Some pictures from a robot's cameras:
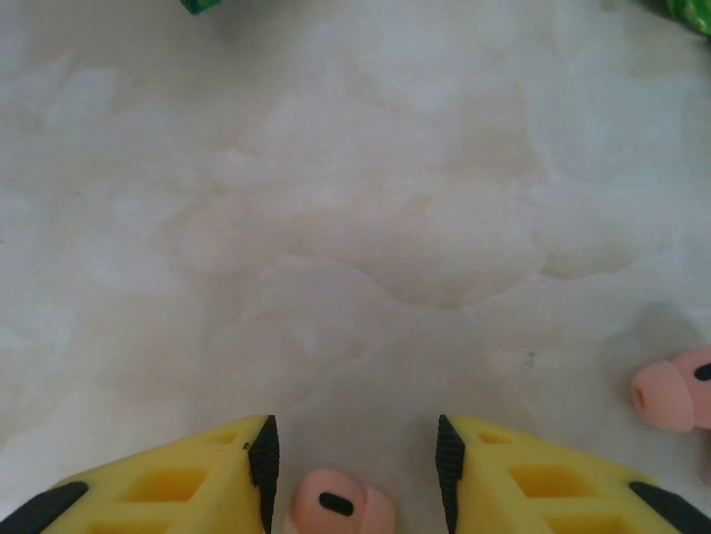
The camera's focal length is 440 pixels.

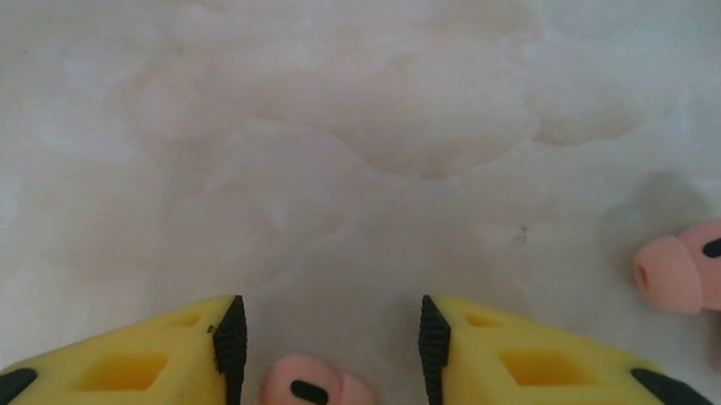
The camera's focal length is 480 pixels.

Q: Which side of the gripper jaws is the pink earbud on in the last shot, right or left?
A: right
